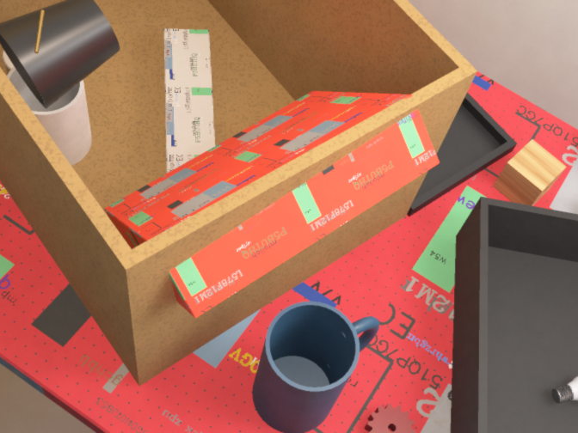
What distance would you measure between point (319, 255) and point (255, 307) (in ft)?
0.239

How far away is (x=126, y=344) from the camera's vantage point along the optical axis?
61.9 cm

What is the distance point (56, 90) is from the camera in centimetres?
66.9

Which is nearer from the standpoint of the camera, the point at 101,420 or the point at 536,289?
the point at 101,420

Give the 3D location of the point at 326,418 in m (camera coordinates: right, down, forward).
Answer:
(0.032, 0.171, 0.680)

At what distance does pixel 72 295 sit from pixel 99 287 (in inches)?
4.88

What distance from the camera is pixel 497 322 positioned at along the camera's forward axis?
2.430 ft

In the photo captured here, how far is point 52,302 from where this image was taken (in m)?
0.702

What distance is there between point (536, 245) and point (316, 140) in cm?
29.9

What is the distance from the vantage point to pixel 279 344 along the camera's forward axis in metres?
0.662

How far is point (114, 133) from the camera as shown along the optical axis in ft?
2.600

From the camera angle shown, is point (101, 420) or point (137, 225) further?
point (101, 420)

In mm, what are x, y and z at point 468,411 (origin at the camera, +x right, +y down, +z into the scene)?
(144, 158, 645)

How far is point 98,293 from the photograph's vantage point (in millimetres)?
611

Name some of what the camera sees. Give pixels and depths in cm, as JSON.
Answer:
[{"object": "bulb", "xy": [576, 390], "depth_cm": 69.5}, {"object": "mug", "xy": [307, 360], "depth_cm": 69.9}, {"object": "box", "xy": [187, 95], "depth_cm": 77.6}]

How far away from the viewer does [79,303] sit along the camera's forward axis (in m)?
0.704

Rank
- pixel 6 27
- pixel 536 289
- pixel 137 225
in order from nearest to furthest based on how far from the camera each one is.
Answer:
pixel 137 225, pixel 6 27, pixel 536 289

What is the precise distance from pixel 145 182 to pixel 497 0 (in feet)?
1.824
